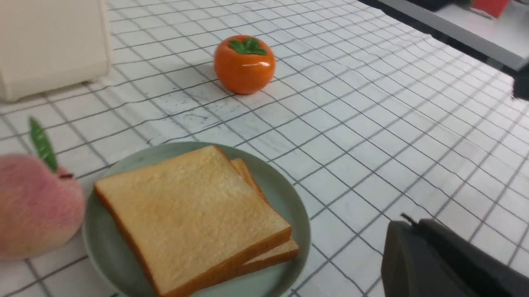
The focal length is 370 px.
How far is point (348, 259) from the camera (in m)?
0.359
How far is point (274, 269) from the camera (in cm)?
31.2
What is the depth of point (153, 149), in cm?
37.2
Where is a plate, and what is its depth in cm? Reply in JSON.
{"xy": [269, 283], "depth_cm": 30.3}
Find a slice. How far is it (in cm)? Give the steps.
Location: (197, 222)
Edges: (130, 245), (245, 181)
Apparent size = √((245 − 130)² + (245 − 181)²) = 132 px
Actual size ≈ 10.8 cm
Depth = focal length × actual size / apparent size = 370 × 10.8 / 132 = 30.3 cm
